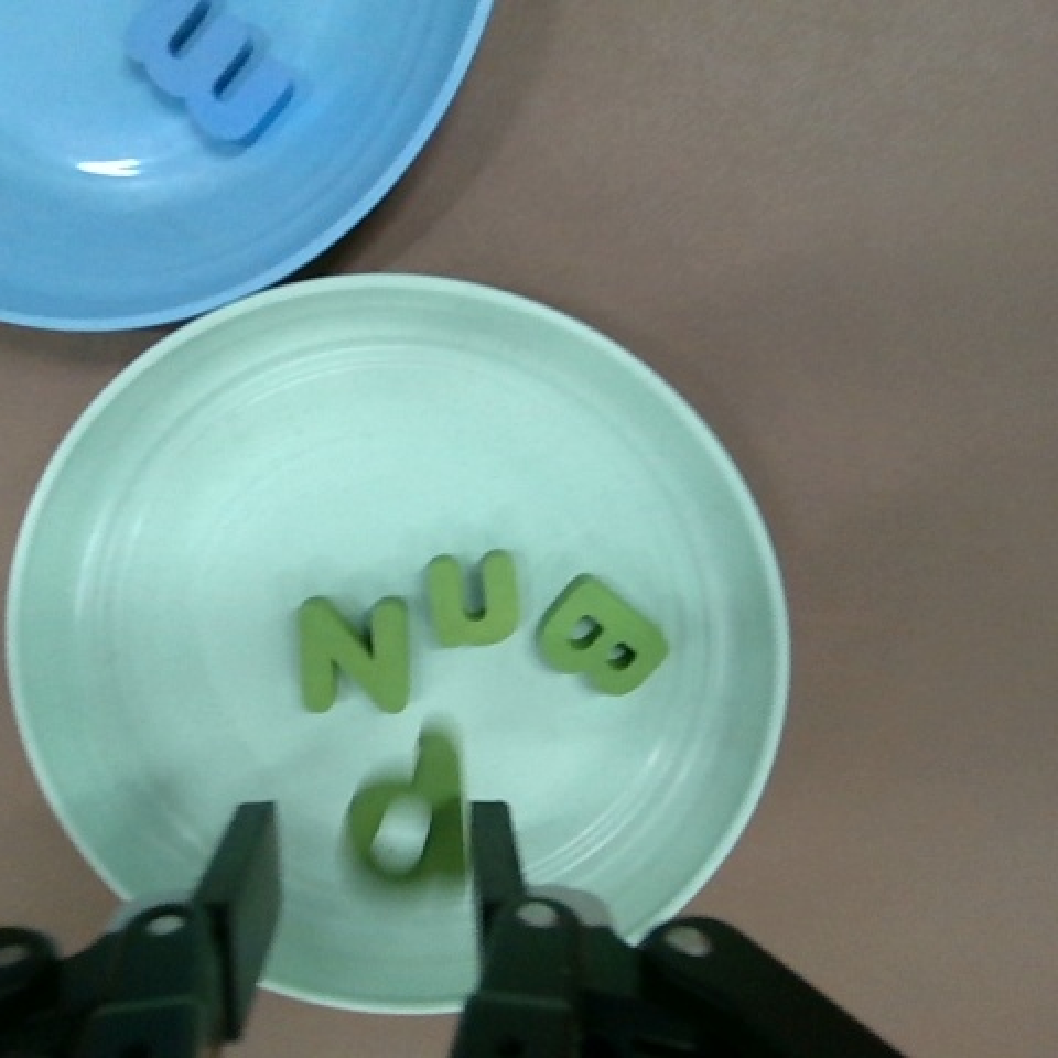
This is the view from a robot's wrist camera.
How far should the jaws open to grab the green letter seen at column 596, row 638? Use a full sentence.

The green letter seen at column 596, row 638 has a width of 3 cm.

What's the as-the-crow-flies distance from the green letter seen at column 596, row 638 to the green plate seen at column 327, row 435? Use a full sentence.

The actual distance between the green letter seen at column 596, row 638 and the green plate seen at column 327, row 435 is close to 9 cm.

